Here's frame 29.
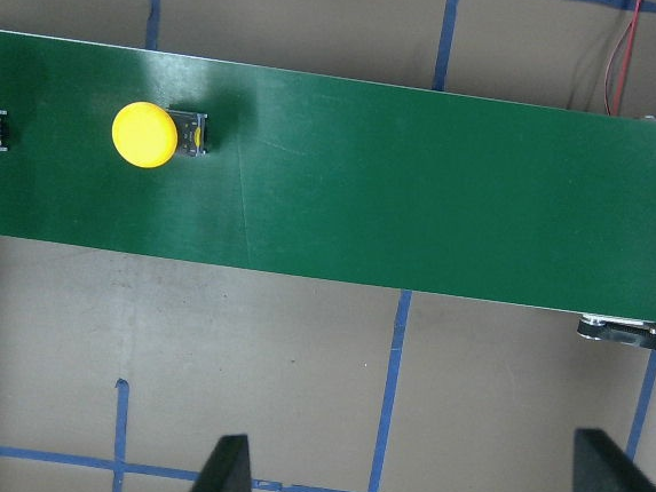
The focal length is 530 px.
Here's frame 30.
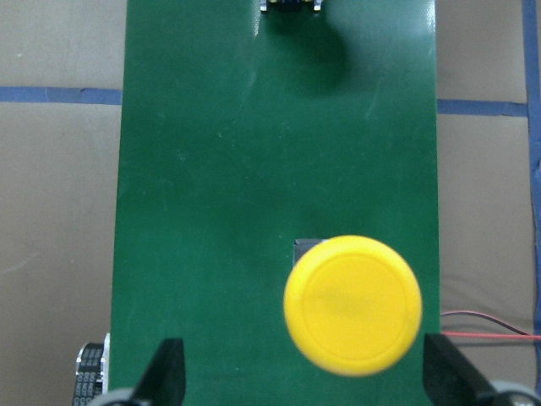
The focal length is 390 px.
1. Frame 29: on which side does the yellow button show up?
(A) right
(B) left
B
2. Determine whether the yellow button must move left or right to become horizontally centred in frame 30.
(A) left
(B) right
A
